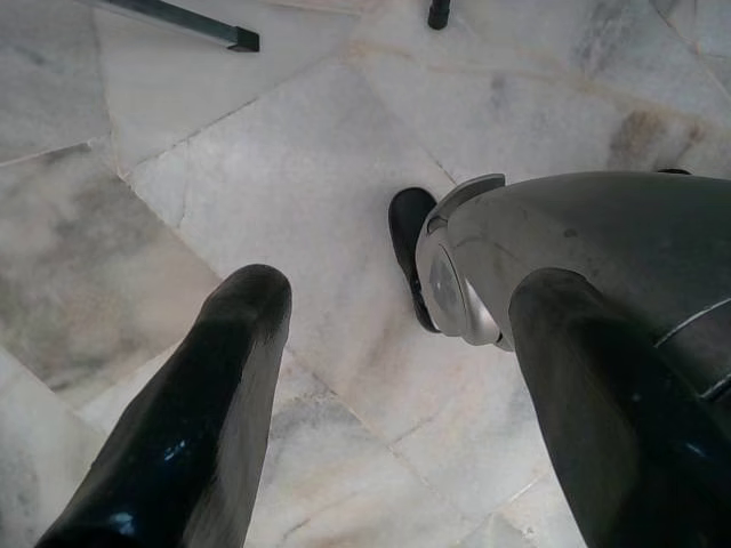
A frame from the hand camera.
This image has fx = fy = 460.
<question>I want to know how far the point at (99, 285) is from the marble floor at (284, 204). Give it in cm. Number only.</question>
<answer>26.8</answer>
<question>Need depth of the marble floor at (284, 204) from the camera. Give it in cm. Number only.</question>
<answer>58.9</answer>
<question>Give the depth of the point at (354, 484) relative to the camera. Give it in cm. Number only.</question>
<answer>65.7</answer>
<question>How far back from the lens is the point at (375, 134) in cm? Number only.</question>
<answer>57.5</answer>
